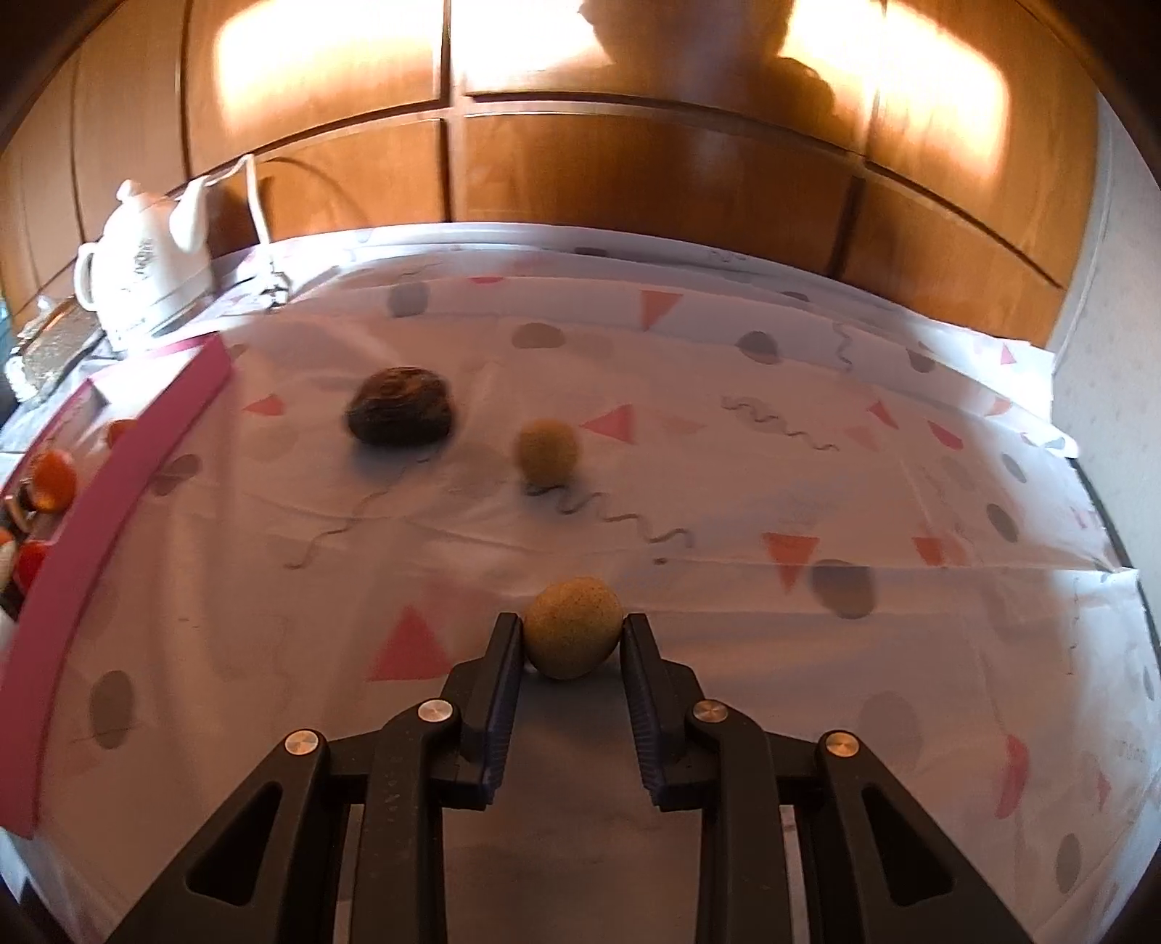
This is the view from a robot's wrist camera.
Seen from the camera, the tan round fruit @ (x=574, y=621) lies at a depth of 110mm.
The tan round fruit @ (x=574, y=621) is roughly 29mm across.
